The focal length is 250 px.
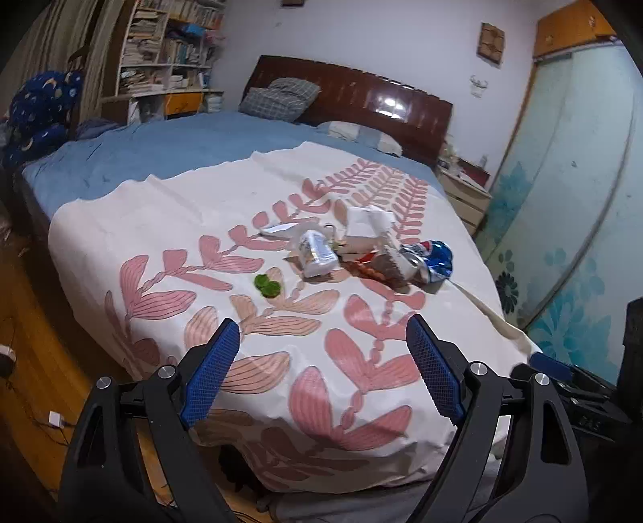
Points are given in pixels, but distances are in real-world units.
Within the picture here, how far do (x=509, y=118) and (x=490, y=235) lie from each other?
1.143 metres

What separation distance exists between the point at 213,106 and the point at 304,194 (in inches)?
86.14

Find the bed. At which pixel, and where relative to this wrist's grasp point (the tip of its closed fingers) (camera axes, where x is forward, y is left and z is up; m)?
(120, 225), offset (0.148, 0.302, 0.085)

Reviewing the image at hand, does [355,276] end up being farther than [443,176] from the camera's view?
No

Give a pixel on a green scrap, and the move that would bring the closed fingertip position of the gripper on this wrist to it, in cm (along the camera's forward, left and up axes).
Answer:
[265,285], offset (17.7, 7.0, 0.0)

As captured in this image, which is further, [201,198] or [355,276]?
[201,198]

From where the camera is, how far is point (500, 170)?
1722mm

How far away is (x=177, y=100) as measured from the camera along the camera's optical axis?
4.860ft

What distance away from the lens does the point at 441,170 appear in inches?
65.47

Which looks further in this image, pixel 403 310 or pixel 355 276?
pixel 355 276

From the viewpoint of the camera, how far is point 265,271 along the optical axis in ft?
1.095

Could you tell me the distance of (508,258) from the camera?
1.258m

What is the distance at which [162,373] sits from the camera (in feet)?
0.229

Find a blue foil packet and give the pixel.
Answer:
(435, 257)

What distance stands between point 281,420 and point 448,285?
1.094ft

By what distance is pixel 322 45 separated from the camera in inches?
65.04

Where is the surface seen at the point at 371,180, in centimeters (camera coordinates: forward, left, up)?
(90.5, -19.2, 29.8)

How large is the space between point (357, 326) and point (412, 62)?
230.6 centimetres

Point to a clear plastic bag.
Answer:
(317, 251)

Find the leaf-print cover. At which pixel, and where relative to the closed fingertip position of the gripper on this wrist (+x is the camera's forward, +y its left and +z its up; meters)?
[168,209], offset (0.252, 0.276, 0.123)

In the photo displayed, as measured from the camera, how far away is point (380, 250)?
0.339 metres

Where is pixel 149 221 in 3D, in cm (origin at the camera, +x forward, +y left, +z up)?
(32.1, 27.4, 6.0)
